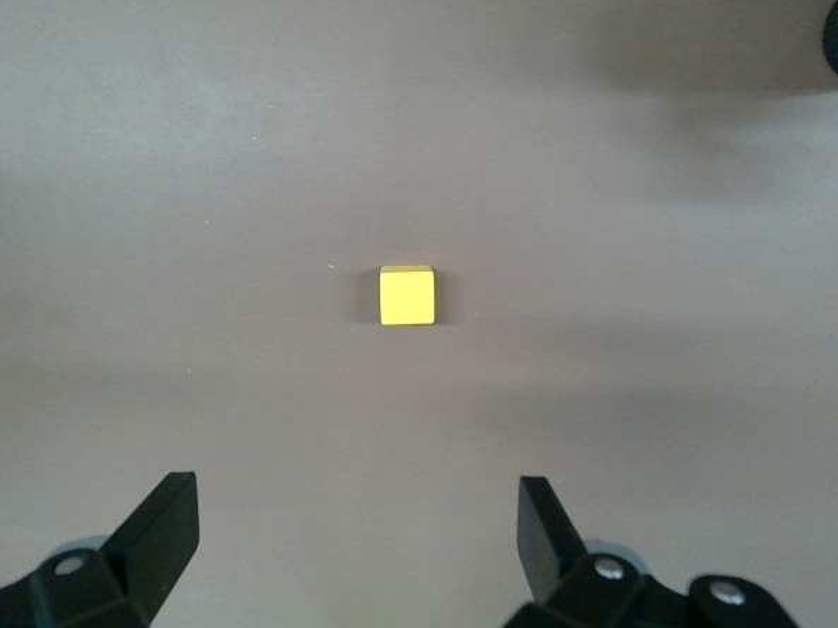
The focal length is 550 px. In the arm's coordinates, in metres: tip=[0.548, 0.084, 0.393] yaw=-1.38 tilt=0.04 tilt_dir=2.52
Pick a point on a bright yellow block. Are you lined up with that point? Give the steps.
Bright yellow block: pixel (406, 285)
Spot straight below the gripper: (395, 300)
Gap right in the image ≈ 0.010 m
Gap up in the image ≈ 0.014 m
Image right, in the arm's axes = (cos(yaw), sin(yaw)) = (cos(-1.38), sin(-1.38)) = (0.190, -0.982)
Image up, in the arm's axes = (-sin(yaw), cos(yaw)) = (0.982, 0.190)
Move = gap right × image right + gap up × image up = 0.010 × (0.190, -0.982) + 0.014 × (0.982, 0.190) = (0.016, -0.007) m
New position = tip + move = (0.548, 0.084) + (0.016, -0.007) = (0.564, 0.077) m
Distance to move = √(0.016² + (-0.007)²) = 0.017 m
Lined up (within 0.02 m)? 0.017 < 0.02, so yes
